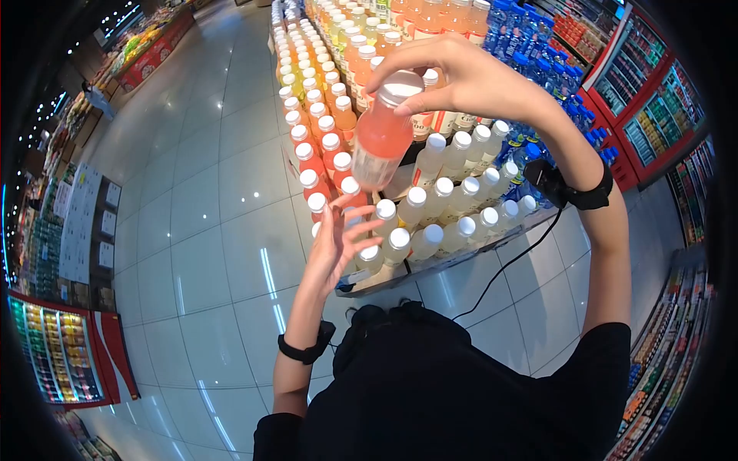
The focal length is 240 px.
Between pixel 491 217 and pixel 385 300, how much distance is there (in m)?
1.03

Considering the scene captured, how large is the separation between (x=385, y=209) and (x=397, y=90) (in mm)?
311

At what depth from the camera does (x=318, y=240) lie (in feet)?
1.01

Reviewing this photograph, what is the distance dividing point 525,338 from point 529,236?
82.1cm

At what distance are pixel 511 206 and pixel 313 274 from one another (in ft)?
1.48

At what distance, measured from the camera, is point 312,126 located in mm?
654

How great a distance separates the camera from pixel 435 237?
453mm

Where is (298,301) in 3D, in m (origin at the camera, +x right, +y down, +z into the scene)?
(-0.088, 0.095, 0.308)

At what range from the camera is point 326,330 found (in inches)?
14.72

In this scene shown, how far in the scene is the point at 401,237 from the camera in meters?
0.45

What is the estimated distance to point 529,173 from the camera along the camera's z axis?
8.02 inches

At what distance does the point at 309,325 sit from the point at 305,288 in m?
0.06

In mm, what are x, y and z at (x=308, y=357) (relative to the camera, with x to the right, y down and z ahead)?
(-86, 198, 329)

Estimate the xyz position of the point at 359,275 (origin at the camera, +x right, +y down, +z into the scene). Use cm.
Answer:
(-0.6, 9.0, 48.4)

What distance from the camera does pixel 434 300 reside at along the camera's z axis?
146.9 centimetres

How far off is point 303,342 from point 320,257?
13.7cm

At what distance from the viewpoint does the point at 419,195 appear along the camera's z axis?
47.3 centimetres

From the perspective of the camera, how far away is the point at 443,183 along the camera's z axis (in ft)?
1.56
